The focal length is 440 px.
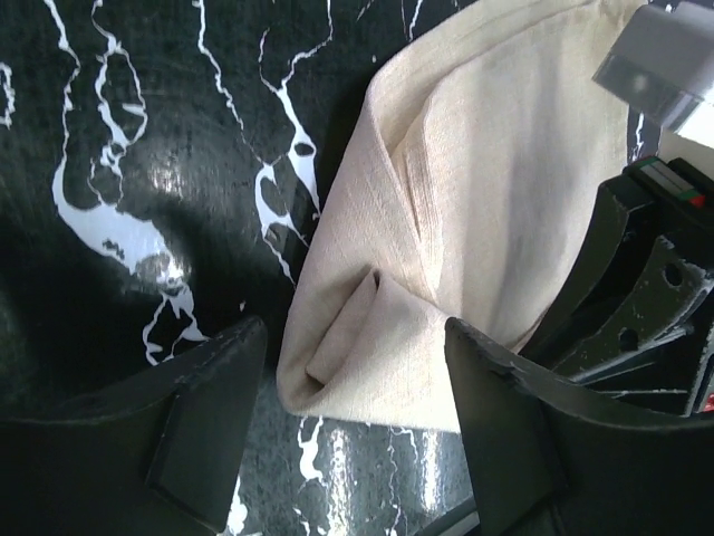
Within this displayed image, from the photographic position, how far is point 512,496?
0.087 m

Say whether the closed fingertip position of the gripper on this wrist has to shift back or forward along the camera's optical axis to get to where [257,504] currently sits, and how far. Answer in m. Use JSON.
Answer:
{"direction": "forward", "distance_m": 0.020}

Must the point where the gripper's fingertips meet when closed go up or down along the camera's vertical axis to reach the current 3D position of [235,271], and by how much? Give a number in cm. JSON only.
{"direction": "up", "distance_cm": 1.9}

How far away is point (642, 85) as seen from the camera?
0.398 ft

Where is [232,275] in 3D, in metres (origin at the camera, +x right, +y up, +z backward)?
(-0.042, -0.001, -0.144)

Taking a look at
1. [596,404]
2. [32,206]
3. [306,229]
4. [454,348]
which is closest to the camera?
[596,404]

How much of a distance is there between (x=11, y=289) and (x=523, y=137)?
21.5 centimetres

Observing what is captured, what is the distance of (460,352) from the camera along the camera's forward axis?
0.422 feet

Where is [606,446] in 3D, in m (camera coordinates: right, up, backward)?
(0.032, -0.023, -0.056)

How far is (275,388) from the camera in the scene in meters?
0.163

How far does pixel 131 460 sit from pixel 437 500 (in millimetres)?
219

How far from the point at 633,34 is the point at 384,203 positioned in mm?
88

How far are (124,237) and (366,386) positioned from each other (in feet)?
0.304

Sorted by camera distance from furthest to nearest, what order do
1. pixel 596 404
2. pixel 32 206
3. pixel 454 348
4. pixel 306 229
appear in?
pixel 306 229
pixel 454 348
pixel 32 206
pixel 596 404

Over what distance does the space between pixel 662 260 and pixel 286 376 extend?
13.5cm

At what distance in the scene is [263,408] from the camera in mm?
162

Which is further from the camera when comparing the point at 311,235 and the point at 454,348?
the point at 311,235

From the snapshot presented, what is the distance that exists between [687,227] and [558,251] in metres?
0.119

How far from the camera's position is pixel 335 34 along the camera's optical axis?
14.7 cm

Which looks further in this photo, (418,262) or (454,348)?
(418,262)

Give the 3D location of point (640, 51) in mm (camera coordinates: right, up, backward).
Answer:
(80, 62, -122)

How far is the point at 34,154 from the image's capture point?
4.20 inches

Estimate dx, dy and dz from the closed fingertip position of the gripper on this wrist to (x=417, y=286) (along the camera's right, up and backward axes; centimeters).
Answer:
(2.4, 1.4, -1.4)

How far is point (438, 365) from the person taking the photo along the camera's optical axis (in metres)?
0.171

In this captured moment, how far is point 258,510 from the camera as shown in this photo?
170mm

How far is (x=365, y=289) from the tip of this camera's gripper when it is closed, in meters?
0.016

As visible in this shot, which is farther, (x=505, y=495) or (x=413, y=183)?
(x=413, y=183)
